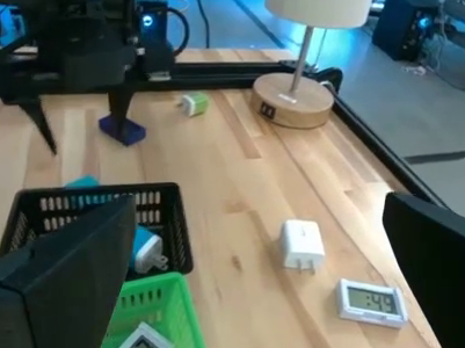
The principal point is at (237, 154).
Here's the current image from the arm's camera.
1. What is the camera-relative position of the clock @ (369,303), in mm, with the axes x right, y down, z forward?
(128, 145, 359)
